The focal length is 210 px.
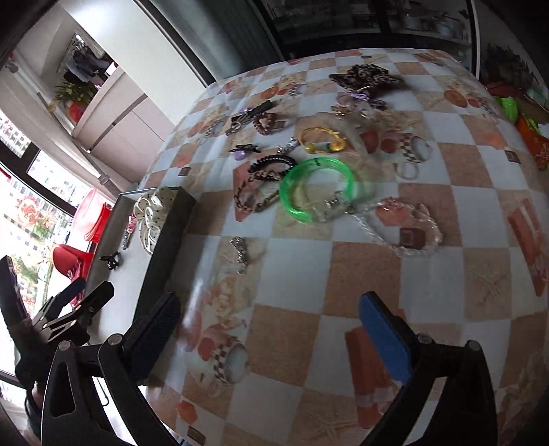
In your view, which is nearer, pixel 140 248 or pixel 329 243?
pixel 329 243

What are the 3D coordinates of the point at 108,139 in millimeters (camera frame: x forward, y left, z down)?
(1036, 1110, -661)

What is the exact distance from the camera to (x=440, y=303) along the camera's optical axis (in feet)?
0.402

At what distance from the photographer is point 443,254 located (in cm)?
13.6

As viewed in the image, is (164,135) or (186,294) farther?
(164,135)

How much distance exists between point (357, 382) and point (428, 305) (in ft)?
0.276

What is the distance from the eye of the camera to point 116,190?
1385 millimetres

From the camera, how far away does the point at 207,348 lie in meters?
0.191

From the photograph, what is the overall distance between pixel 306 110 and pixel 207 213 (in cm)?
21.8

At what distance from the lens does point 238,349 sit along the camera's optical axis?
179 millimetres

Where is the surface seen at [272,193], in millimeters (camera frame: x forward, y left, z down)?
(241, -4, -48)

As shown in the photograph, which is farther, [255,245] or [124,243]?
[124,243]

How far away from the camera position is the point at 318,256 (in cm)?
18.7

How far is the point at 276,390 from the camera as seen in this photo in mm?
149

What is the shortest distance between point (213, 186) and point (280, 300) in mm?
191

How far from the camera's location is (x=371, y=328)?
0.289 ft

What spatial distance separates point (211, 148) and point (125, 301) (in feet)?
0.980

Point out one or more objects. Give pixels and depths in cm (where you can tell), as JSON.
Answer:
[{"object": "black coiled hair tie", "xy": [271, 161]}, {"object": "translucent green plastic bangle", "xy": [317, 189]}, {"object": "leopard-print fabric bow", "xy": [364, 77], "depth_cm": 23.1}, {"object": "clear crystal bead bracelet", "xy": [401, 223]}]
